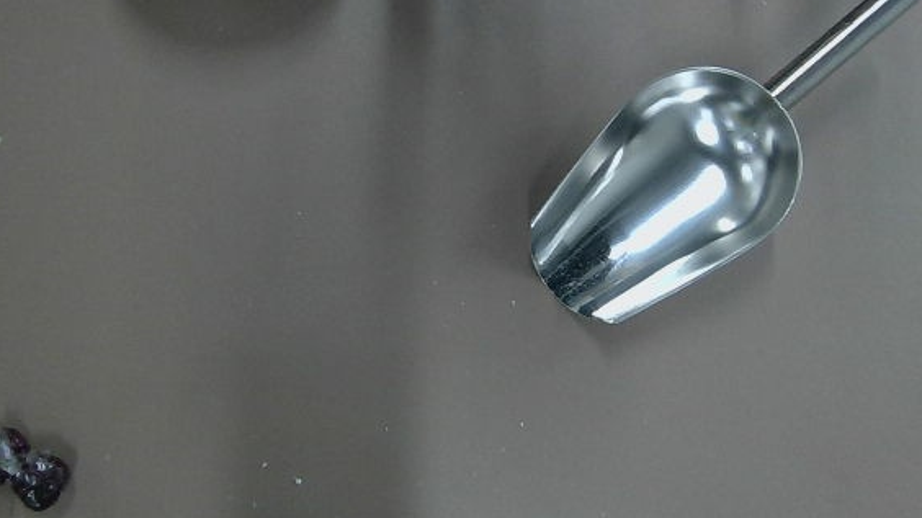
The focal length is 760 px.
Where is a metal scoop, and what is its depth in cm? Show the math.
Pixel: (689, 177)
Edges: (673, 75), (794, 196)
Apparent size = √((794 - 673)² + (196 - 75)²) = 171 px
Actual size ≈ 8.7 cm
Depth = focal length · actual size / apparent size = 760 · 8.7 / 171 = 38.7 cm
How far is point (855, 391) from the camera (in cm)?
40.2
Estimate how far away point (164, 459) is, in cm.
38.7
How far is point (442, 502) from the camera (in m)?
0.387
